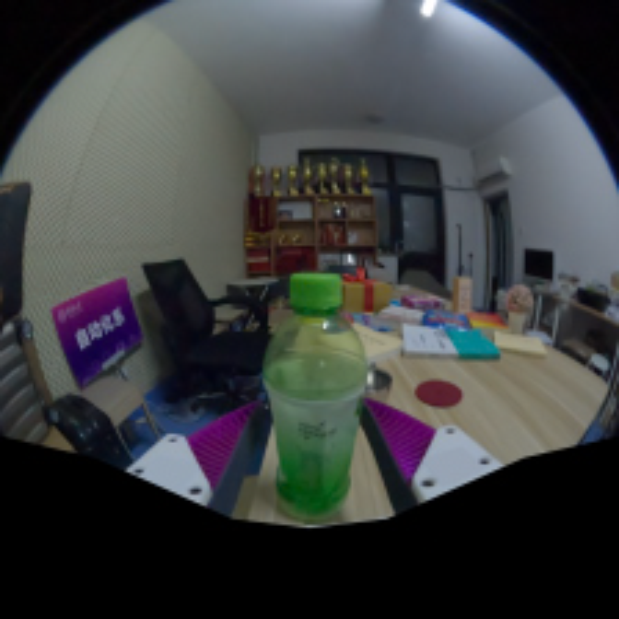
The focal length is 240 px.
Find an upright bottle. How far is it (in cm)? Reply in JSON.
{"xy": [316, 402], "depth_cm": 12.1}
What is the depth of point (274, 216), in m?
3.04
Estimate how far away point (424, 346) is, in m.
0.51
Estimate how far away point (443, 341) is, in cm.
53.9
